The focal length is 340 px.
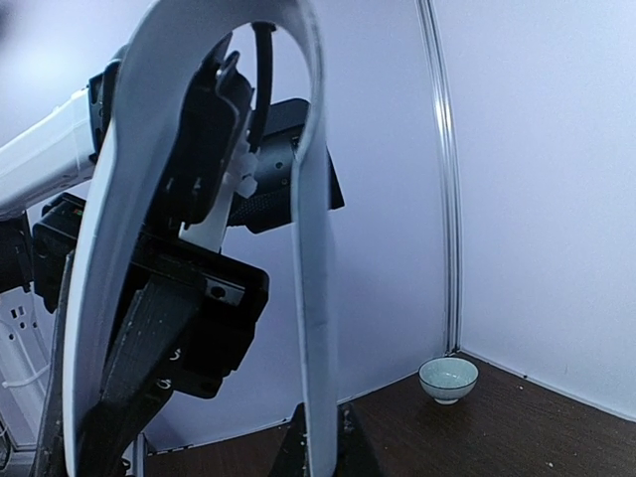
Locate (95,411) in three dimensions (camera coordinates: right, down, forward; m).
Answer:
(-0.055, 0.042, 0.061)

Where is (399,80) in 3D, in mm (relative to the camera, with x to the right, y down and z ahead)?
(158, -317, 630)

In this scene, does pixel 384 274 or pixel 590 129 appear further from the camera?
pixel 384 274

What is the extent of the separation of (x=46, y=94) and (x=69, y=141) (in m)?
0.363

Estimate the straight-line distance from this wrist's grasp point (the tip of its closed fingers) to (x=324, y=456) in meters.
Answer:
0.033

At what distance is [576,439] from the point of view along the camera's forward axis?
354mm

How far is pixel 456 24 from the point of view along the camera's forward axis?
0.657m

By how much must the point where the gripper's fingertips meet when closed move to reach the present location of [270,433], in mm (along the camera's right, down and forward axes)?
(-91, 284, 413)

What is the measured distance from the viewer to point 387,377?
670mm

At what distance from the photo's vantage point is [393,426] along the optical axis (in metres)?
0.499

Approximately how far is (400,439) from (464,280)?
44.3 centimetres

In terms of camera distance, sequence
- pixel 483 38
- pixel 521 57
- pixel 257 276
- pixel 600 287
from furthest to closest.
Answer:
pixel 483 38
pixel 521 57
pixel 600 287
pixel 257 276

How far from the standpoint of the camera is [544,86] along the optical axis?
0.505m

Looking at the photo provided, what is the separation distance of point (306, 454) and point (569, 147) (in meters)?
0.653

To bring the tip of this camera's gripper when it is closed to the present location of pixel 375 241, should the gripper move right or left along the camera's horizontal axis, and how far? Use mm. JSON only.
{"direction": "right", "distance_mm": 97}

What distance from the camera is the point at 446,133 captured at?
2.274 ft

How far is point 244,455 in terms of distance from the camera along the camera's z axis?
0.450 meters

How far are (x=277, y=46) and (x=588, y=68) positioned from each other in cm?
55.3

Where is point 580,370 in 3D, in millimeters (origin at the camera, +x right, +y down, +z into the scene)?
(501, 261, 485)

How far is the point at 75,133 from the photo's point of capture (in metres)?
0.183

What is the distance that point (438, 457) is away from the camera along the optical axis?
40.7 centimetres

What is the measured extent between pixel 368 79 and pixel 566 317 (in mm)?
607

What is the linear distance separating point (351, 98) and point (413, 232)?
11.46 inches

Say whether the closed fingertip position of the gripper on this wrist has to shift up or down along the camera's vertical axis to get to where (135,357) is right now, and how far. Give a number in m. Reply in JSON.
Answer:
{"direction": "up", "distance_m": 0.023}

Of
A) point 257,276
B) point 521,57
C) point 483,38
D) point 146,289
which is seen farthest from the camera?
point 483,38

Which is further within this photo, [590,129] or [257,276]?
[590,129]

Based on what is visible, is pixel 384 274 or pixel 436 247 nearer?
pixel 384 274
